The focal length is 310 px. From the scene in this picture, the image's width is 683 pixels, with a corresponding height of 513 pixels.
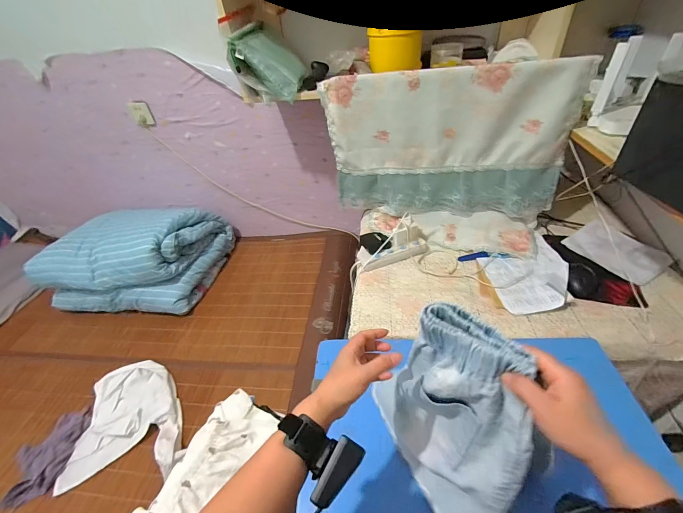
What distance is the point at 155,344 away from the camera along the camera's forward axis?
3.991 feet

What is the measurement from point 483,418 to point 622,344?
1.825 feet

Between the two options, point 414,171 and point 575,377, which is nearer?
point 575,377

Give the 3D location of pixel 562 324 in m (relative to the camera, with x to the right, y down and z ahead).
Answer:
(0.519, 0.160, 0.722)

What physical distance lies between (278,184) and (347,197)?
0.458 metres

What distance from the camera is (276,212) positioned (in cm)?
156.1

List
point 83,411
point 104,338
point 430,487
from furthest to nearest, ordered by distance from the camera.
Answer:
point 104,338 → point 83,411 → point 430,487

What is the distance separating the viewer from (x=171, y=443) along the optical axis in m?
0.889

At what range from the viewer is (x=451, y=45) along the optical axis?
0.857m

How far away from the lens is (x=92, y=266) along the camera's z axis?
125.6 centimetres

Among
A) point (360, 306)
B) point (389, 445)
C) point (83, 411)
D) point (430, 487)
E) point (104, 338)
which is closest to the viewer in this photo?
point (430, 487)

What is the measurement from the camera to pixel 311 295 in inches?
51.91

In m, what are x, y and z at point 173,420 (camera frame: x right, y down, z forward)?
(-0.524, 0.512, 0.960)

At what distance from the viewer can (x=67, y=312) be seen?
1.379 metres

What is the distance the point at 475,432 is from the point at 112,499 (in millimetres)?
1022

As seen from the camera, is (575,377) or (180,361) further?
(180,361)

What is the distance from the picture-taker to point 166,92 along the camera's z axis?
1.288 m

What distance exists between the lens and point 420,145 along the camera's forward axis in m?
0.910

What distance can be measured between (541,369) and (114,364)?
1419 millimetres

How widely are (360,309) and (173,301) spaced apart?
34.28 inches

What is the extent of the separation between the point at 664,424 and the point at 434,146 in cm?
98.9

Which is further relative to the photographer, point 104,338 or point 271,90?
point 104,338

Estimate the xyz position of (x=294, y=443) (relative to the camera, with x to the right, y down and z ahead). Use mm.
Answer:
(-50, 198, 328)
